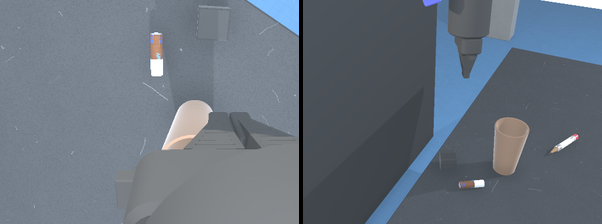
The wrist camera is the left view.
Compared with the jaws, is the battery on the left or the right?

Left.

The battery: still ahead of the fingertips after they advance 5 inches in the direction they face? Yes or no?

Yes.

